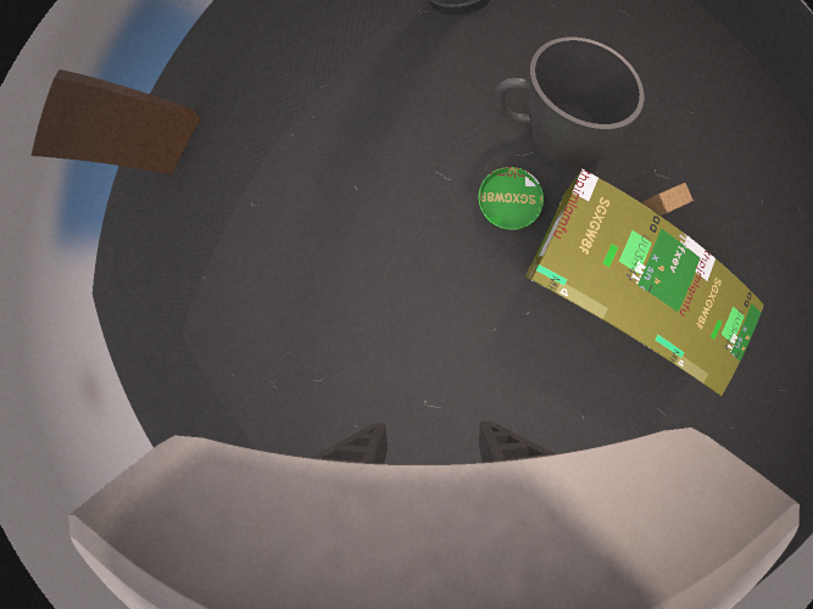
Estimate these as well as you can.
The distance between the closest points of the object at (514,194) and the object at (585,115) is 3.0cm.
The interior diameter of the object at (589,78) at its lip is 8.6cm.
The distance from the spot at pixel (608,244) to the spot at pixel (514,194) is 12.4cm.
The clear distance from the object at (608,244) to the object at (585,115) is 2.6cm.
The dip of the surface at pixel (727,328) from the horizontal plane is 0°.
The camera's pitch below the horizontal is 69°.
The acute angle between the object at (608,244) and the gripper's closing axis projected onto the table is 27°.
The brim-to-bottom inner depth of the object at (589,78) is 10.6cm.
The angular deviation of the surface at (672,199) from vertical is 90°.
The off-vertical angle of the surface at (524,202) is 90°.
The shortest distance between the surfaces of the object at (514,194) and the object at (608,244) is 1.5cm.
